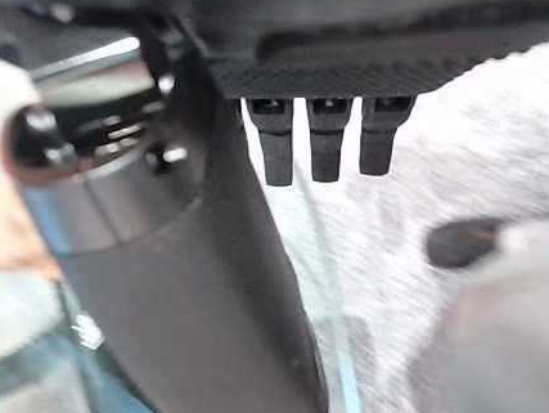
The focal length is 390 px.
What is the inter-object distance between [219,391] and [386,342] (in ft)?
1.83

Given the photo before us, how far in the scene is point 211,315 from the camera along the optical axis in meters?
0.06

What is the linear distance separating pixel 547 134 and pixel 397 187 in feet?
0.69

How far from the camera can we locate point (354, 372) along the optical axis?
0.55 metres

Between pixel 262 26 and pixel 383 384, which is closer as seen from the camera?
pixel 262 26

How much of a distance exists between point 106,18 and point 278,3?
21 millimetres

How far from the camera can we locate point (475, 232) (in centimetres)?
52.0

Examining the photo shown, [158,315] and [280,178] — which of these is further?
[280,178]

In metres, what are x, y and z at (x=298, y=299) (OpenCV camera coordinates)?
(0.006, 0.021, 0.088)

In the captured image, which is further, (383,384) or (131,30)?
(383,384)

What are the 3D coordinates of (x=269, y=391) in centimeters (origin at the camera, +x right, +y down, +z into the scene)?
(-0.1, 3.8, 8.1)

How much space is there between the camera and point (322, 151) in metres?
0.15

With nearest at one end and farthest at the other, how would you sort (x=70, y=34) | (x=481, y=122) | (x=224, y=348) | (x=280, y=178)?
(x=70, y=34) → (x=224, y=348) → (x=280, y=178) → (x=481, y=122)

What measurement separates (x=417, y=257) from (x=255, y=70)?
0.55 m

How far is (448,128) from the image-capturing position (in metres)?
0.55

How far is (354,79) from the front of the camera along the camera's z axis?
2.68 inches

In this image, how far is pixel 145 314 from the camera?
62 millimetres

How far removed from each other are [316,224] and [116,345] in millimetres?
525

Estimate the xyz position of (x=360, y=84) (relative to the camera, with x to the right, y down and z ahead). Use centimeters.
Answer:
(1.6, -2.3, 7.0)

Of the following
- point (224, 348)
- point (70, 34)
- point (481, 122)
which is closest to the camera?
point (70, 34)

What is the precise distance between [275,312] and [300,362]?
0.059ft

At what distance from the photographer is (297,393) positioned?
8.7 cm

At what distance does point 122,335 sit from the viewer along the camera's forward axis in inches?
2.59
